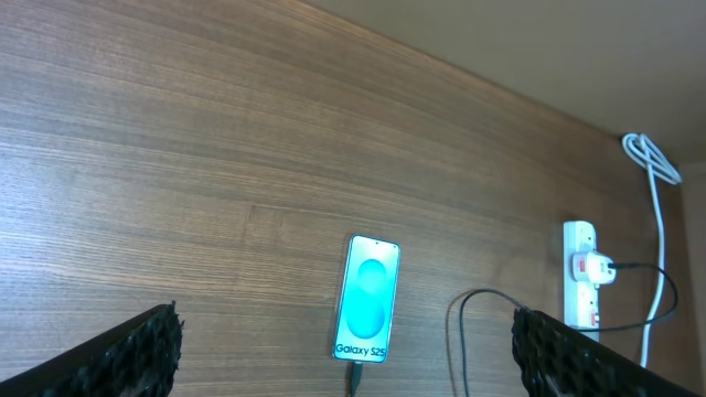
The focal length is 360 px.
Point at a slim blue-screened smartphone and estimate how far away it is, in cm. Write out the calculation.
Location: (361, 341)
Edges: (358, 360), (377, 239)
Span in pixels = √((377 − 358)² + (360 − 239)²) = 122 px
Physical span ≈ 14.4 cm
Depth = focal length × physical span ÷ span in pixels = 360 × 14.4 ÷ 122 = 42.5 cm
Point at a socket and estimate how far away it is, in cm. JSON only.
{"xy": [581, 318], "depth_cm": 57.2}
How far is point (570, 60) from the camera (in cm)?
54.1
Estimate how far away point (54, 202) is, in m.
0.326
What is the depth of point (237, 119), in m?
0.413
